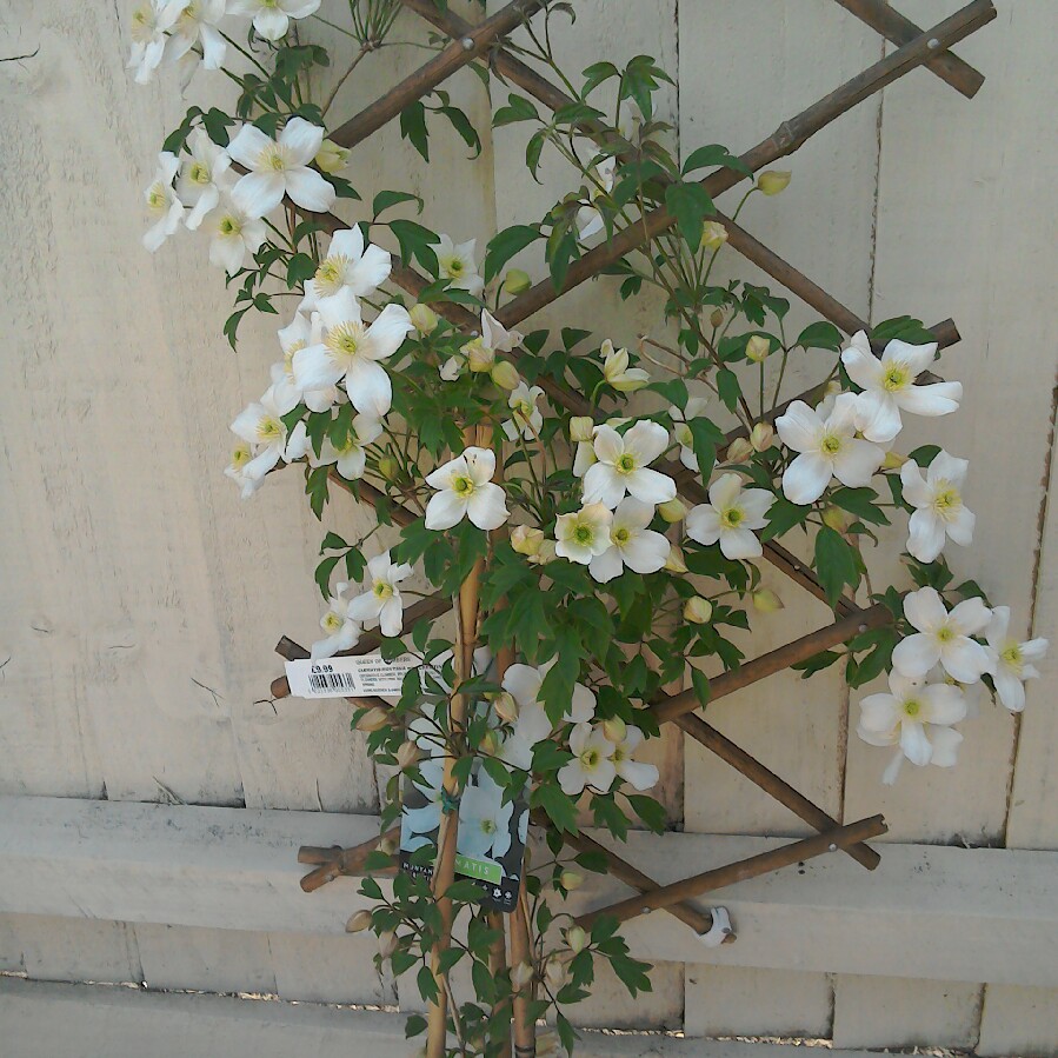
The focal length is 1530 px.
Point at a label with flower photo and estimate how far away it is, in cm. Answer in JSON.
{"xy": [474, 832], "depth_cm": 113.5}
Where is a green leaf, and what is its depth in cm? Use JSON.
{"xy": [834, 564], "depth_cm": 98.1}
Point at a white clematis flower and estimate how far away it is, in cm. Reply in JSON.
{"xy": [352, 352], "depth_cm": 96.3}
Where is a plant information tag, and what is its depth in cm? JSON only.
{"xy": [348, 676], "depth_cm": 120.3}
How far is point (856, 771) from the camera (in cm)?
123.6
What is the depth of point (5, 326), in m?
1.260
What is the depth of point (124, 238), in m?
1.212
